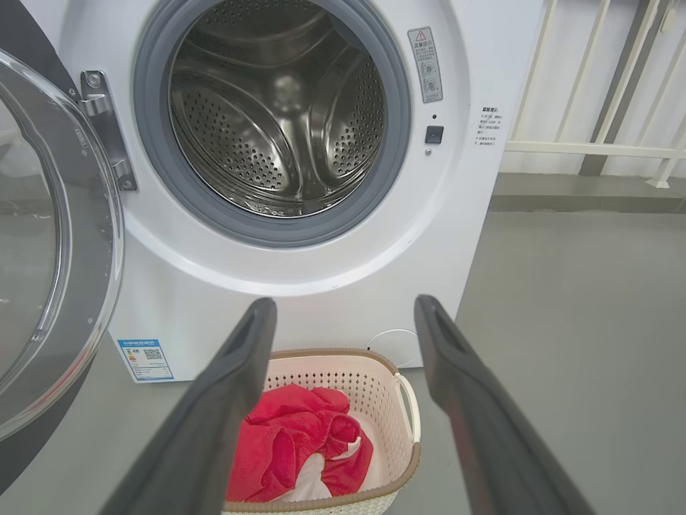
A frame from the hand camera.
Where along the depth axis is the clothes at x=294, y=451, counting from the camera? around 43.0cm
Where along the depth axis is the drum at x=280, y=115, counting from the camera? around 70.2cm
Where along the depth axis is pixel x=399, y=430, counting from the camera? around 48.1cm
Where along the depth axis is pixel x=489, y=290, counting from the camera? around 88.0cm
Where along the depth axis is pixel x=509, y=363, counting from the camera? around 68.7cm
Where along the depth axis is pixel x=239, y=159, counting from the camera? around 74.1cm
